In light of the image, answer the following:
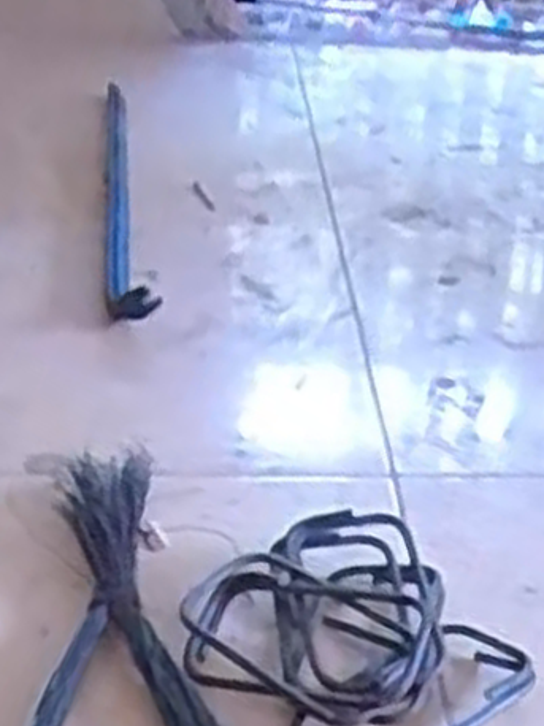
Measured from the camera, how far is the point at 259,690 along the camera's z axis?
2.338 feet

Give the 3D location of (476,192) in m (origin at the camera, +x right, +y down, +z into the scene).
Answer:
(0.237, -0.197, 1.445)

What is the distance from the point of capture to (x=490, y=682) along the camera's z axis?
74.3 centimetres

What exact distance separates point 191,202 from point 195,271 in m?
0.177

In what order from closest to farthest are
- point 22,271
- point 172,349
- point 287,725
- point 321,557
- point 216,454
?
point 287,725 → point 321,557 → point 216,454 → point 172,349 → point 22,271

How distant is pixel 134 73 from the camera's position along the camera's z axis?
169.0 cm

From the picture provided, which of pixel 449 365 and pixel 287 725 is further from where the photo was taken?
pixel 449 365

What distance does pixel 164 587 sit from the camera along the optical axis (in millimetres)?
805

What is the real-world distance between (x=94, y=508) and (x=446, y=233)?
614 millimetres

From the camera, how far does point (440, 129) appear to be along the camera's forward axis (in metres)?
1.660

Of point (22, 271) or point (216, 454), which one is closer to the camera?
point (216, 454)

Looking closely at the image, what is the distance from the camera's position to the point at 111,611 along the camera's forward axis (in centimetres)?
76.2

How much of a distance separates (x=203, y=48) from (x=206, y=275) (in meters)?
0.642

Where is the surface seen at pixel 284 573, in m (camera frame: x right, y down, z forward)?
(0.008, 0.128, 0.766)

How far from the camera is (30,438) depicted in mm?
939

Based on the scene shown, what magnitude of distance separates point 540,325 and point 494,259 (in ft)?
0.356

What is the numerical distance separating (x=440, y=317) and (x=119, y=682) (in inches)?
22.07

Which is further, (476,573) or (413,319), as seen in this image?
(413,319)

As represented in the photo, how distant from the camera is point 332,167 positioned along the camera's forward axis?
1447 mm

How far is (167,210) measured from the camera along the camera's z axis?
4.414 feet

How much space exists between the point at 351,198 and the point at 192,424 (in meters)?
0.506

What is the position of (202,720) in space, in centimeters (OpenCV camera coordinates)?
(-3.8, 19.6, 68.9)

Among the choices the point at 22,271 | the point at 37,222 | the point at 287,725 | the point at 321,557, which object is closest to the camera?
the point at 287,725
